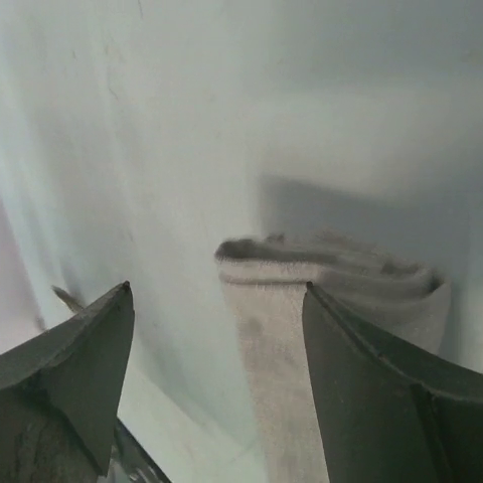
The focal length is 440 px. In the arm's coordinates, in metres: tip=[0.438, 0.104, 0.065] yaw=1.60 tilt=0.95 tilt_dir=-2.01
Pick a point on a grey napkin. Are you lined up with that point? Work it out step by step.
Grey napkin: pixel (394, 291)
Going straight down, the gripper lands at: (264, 268)
Gap right in the image ≈ 0.042 m
Gap up in the image ≈ 0.006 m, after correcting for the viewing angle (in raw pixels, the point is below the landing spot)
Image right, in the arm's axes = (cos(yaw), sin(yaw)) = (cos(1.60), sin(1.60)) = (-0.029, 1.000)
Image up, in the arm's axes = (-sin(yaw), cos(yaw)) = (-1.000, -0.029)
Move = gap right * image right + gap up * image up = 0.042 * (-0.029, 1.000) + 0.006 * (-1.000, -0.029) = (-0.007, 0.042) m
New position = tip + move = (0.438, 0.104) + (-0.007, 0.042) = (0.431, 0.146) m
Distance to move = sqrt((-0.007)^2 + 0.042^2) = 0.043 m
Lined up (within 0.02 m)? 0.043 >= 0.02, so no
